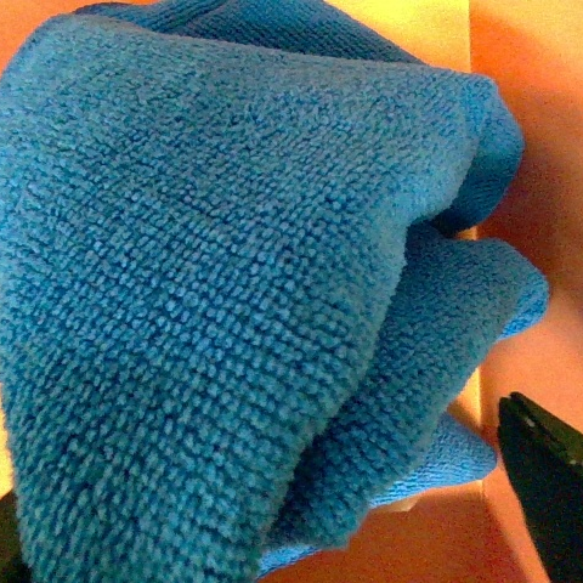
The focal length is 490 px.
distance from fingertips to the bin at (x=566, y=146): 105 mm
shift to point the jaws at the blue towel at (x=214, y=267): left: 16 mm / up: 41 mm
